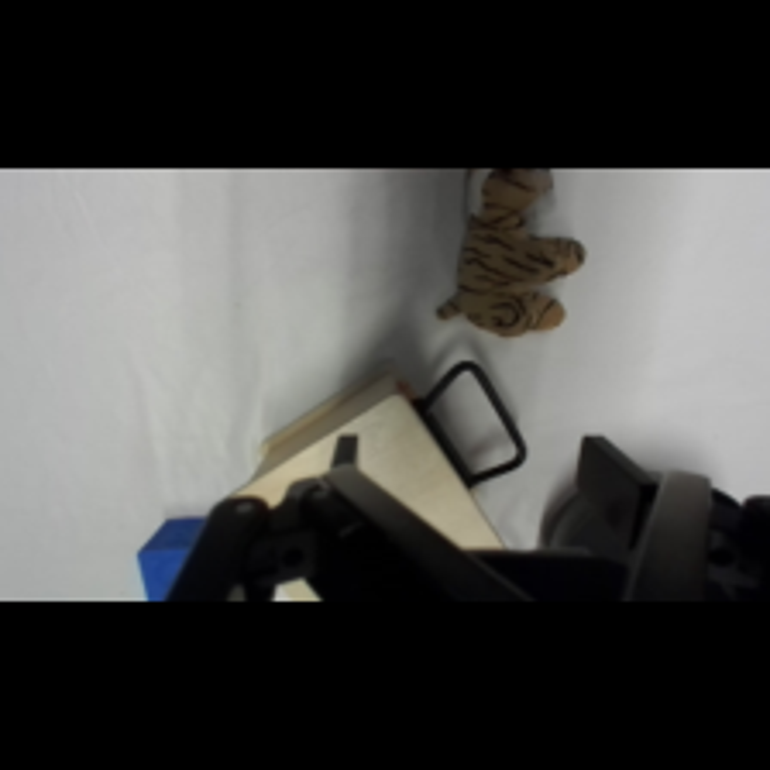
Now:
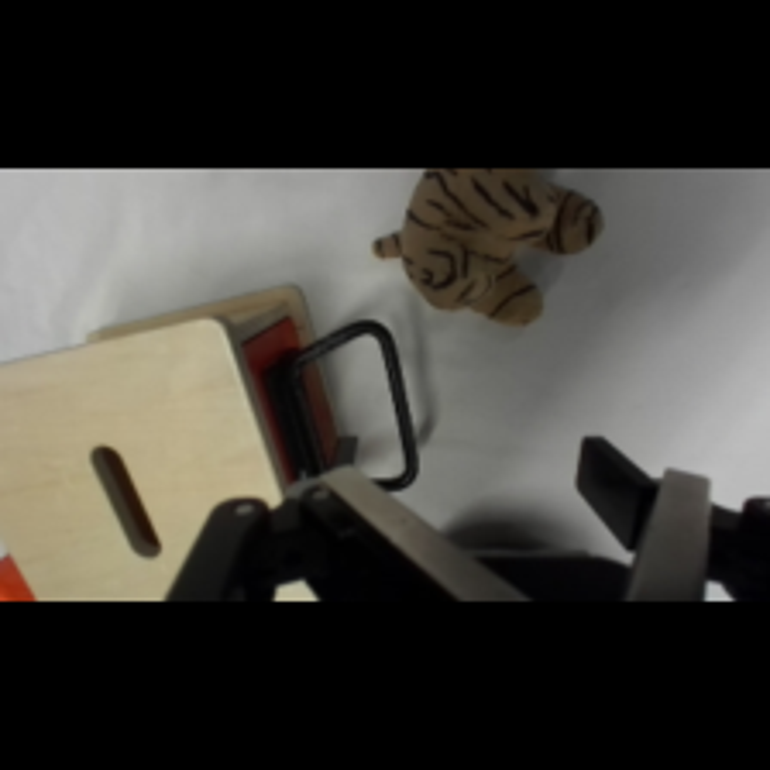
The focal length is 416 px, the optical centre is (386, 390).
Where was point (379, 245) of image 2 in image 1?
[441, 311]
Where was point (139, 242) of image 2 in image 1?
[277, 371]
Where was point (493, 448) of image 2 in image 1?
[566, 417]
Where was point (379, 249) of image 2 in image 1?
[441, 314]
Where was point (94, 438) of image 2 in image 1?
hidden
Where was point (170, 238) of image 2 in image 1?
[297, 360]
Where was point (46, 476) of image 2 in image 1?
hidden
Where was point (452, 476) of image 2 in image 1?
[545, 449]
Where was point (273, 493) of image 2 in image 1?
[457, 489]
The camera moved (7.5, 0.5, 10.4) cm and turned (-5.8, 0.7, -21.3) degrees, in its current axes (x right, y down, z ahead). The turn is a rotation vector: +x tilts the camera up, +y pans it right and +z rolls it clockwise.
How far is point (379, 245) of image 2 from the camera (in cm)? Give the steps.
Same point in image 1: (441, 311)
Lens distortion: small
With the camera's turn undone = (441, 311) rotated by (5.8, -0.7, 21.3) degrees = (470, 293)
Shift in x = 470 - 379 = 91 px
Pixels from centre = 470 - 386 = 84 px
Depth = (focal length × move right - pixels from centre × move ahead) / shift = (416 × 7.5 - 84 × 10.4) / 91 = (3120 - 873.6) / 91 = 2246.4 / 91 = 24.7 cm
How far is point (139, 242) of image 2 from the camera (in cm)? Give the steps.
Same point in image 1: (277, 371)
Lens distortion: small
With the camera's turn undone = (277, 371) rotated by (5.8, -0.7, 21.3) degrees = (292, 289)
Shift in x = 292 - 139 = 153 px
Pixels from centre = 292 - 386 = -94 px
Depth = (focal length × move right - pixels from centre × move ahead) / shift = (416 × 7.5 - (-94) × 10.4) / 153 = (3120 - (-977.6)) / 153 = 4097.6 / 153 = 26.8 cm
